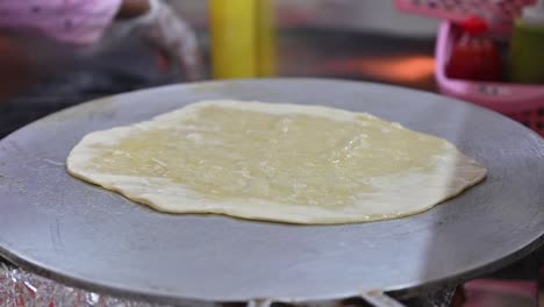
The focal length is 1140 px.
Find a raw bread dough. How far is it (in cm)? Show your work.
Location: (273, 163)
Endpoints: (71, 156), (482, 173)
Size in pixels = √((482 - 71)² + (173 - 156)²) = 411 px
Actual size ≈ 35.0 cm
Distance = focal length × actual size / size in pixels = 1140 × 35.0 / 411 = 97.1 cm
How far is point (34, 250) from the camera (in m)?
0.816
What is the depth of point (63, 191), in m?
0.921
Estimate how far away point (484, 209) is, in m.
0.878
